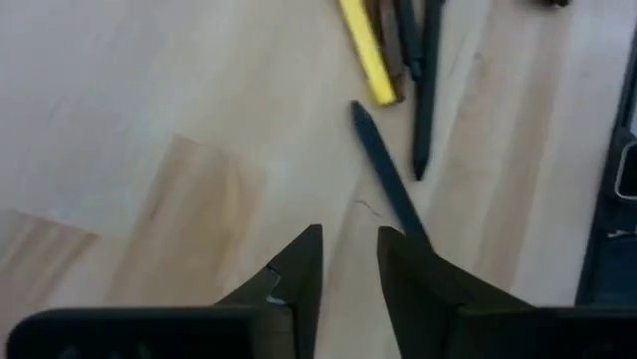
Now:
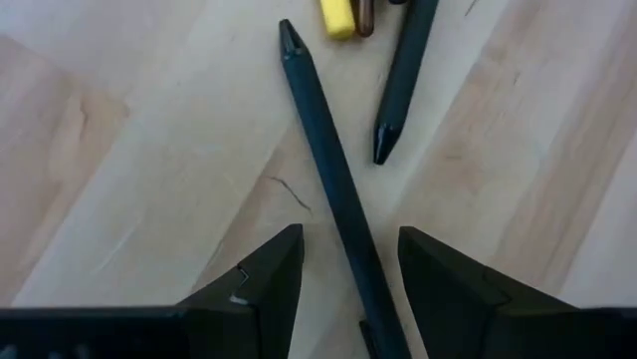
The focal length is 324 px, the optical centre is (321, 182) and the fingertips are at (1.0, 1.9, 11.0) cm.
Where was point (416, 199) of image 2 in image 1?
[439, 198]
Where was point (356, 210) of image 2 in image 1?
[410, 211]
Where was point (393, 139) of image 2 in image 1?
[425, 163]
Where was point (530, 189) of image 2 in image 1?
[498, 179]
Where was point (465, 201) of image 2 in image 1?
[465, 194]
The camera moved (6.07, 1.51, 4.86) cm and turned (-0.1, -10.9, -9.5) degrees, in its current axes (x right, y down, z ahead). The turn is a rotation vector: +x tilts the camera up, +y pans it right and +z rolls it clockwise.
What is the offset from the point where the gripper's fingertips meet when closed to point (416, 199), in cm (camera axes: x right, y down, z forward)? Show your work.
Match in image 1: (439, 198)
Lens distortion: small
With the camera's turn undone = (439, 198) rotated by (0.1, 10.9, 9.5) degrees = (510, 225)
Parallax in x = 510 - 416 = 94 px
Pixels from centre = 510 - 321 = 189 px
Depth = (focal length · move right - pixels from centre · move ahead) / parallax = (324 · 6.07 - 189 · 4.86) / 94 = (1966.68 - 918.54) / 94 = 1048.14 / 94 = 11.2 cm
Right of the camera = (x - centre x) · depth / focal length = (416 - 321) · 11.2 / 324 = 3.3 cm
Down from the camera = (y - centre y) · depth / focal length = (199 - 182) · 11.2 / 324 = 0.6 cm
From the fingertips = (right, down, depth) - fingertips = (3.3, 0.6, 11.2) - (1.0, 1.9, 11.0) = (2.3, -1.3, 0.2) cm
Between the fingers? maybe
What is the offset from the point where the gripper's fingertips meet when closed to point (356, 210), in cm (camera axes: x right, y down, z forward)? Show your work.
Match in image 1: (410, 211)
Lens distortion: small
With the camera's turn undone = (410, 211) rotated by (0.1, 10.9, 9.5) degrees = (474, 233)
Parallax in x = 474 - 356 = 118 px
Pixels from centre = 474 - 321 = 153 px
Depth = (focal length · move right - pixels from centre · move ahead) / parallax = (324 · 6.07 - 153 · 4.86) / 118 = (1966.68 - 743.58) / 118 = 1223.1 / 118 = 10.4 cm
Right of the camera = (x - centre x) · depth / focal length = (356 - 321) · 10.4 / 324 = 1.1 cm
Down from the camera = (y - centre y) · depth / focal length = (210 - 182) · 10.4 / 324 = 0.9 cm
From the fingertips = (right, down, depth) - fingertips = (1.1, 0.9, 10.4) - (1.0, 1.9, 11.0) = (0.1, -1.0, -0.6) cm
Between the fingers? maybe
